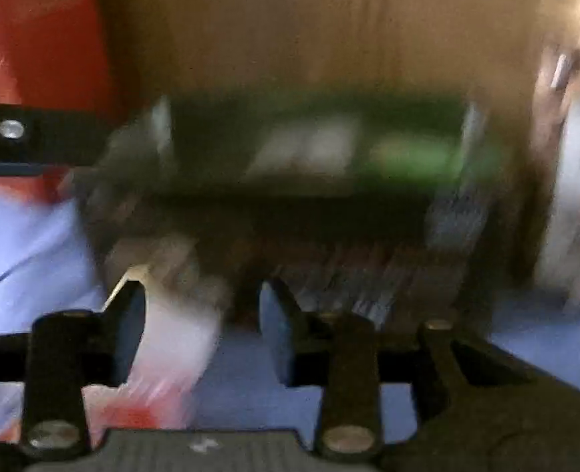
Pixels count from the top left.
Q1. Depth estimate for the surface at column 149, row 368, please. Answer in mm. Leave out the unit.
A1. 193

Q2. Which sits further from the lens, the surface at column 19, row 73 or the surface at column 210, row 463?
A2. surface at column 19, row 73

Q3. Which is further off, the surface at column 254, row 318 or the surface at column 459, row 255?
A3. surface at column 254, row 318

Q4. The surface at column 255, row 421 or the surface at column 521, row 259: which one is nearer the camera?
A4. surface at column 255, row 421

